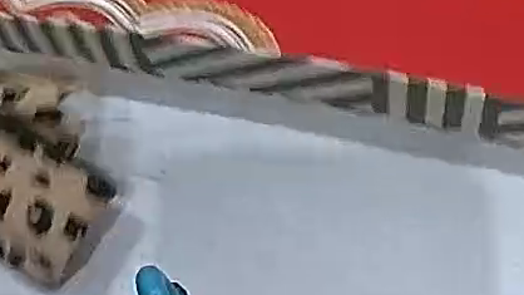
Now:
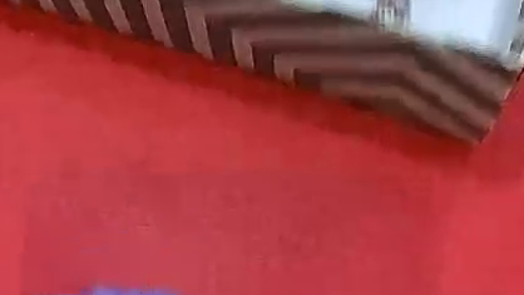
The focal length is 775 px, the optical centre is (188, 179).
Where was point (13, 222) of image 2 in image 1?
out of view
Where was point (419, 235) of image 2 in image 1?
out of view
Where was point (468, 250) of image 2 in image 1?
out of view
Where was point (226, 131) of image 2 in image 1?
out of view
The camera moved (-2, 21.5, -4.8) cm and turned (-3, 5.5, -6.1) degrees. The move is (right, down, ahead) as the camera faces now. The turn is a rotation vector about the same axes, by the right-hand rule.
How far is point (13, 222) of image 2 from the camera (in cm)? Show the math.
Same point in image 1: out of view, so can't triangulate
Depth by eye ≈ 18.0 cm
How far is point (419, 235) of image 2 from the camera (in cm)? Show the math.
Same point in image 1: out of view, so can't triangulate
Depth by eye ≈ 17.0 cm
